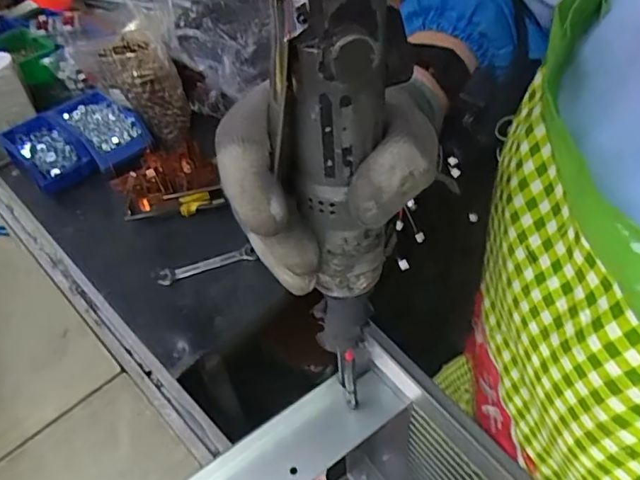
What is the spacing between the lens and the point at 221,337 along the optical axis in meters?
0.74

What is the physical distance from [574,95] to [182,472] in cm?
55.9

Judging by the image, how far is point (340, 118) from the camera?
20.0 centimetres

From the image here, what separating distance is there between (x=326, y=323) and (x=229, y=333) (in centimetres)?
47.8

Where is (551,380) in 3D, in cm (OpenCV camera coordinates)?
(8.8, 5.3, 20.4)

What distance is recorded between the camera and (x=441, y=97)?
12.07 inches

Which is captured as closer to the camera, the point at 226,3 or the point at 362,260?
the point at 362,260

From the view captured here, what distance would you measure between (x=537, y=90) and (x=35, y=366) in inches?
29.22

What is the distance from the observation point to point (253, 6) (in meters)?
1.19

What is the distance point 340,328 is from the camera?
0.957 feet

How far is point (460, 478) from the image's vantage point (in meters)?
0.33

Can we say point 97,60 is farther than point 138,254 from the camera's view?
Yes

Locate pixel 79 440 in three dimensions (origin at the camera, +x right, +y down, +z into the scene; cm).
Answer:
(-28.8, 23.9, 62.7)

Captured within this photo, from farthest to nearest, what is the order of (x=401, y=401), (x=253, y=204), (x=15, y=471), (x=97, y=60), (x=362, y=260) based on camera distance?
(x=97, y=60), (x=15, y=471), (x=401, y=401), (x=362, y=260), (x=253, y=204)

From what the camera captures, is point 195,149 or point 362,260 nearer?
point 362,260

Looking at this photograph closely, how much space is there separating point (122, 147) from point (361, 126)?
0.84 metres

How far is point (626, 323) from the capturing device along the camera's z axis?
162 mm

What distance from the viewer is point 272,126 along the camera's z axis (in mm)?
212

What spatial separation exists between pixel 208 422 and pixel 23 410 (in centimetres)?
24.7

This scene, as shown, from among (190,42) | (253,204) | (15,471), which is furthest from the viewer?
(190,42)

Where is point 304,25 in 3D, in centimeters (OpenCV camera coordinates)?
(-0.5, -7.3, 18.0)

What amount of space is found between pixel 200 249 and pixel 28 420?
320 mm

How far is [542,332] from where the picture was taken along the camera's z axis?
206 mm
